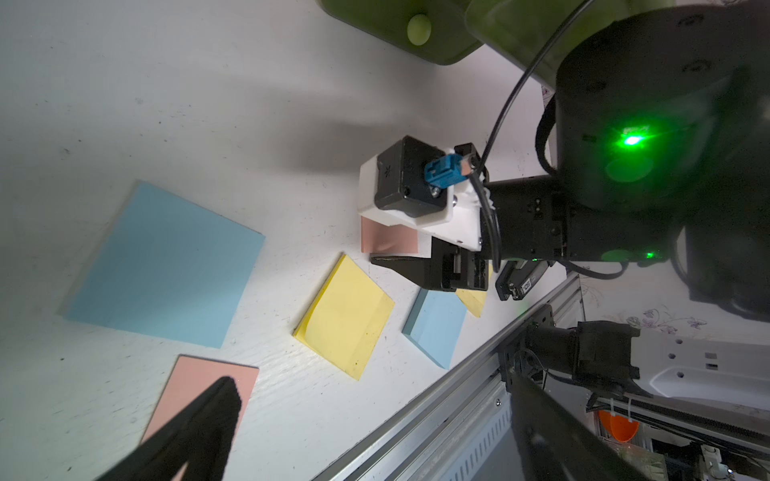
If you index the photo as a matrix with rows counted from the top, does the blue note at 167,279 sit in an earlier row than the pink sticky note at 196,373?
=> Yes
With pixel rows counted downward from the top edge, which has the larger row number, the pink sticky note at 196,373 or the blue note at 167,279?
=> The pink sticky note
